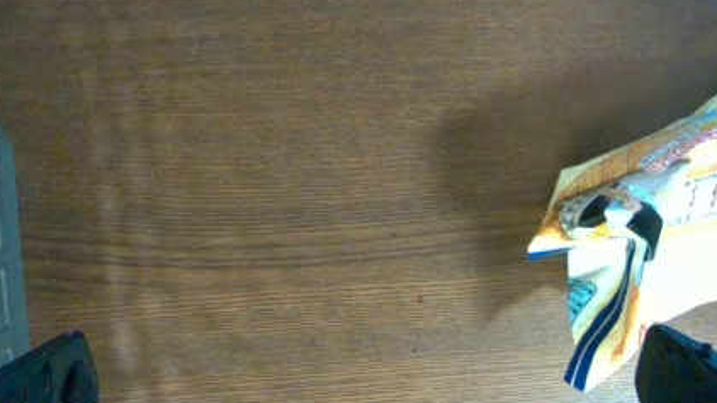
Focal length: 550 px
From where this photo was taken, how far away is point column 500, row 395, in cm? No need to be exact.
33

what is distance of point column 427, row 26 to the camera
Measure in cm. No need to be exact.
34

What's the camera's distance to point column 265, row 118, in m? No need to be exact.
0.33

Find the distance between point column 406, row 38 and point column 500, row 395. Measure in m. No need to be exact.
0.22

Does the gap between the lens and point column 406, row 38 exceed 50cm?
No.

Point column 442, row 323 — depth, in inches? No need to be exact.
13

